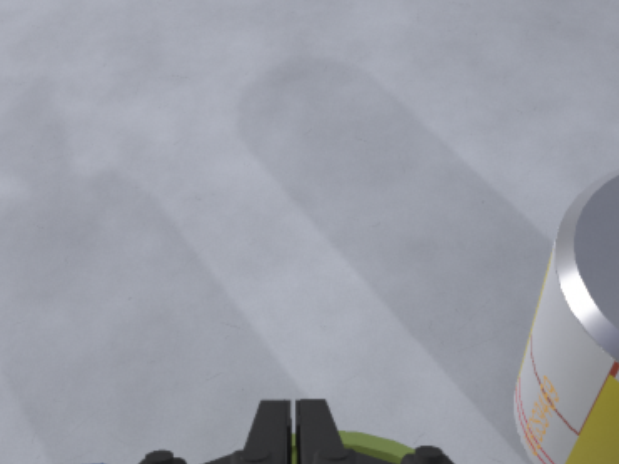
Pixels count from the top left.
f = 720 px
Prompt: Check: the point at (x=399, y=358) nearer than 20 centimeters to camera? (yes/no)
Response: No

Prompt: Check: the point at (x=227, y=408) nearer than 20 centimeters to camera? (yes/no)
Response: No

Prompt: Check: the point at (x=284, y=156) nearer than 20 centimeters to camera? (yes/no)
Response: No

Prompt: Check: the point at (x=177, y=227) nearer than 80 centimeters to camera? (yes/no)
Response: Yes

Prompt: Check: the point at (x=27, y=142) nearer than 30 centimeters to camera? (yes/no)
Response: No

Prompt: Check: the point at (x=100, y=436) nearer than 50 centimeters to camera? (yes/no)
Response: Yes

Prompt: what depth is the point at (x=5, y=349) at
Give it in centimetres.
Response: About 32.0 centimeters

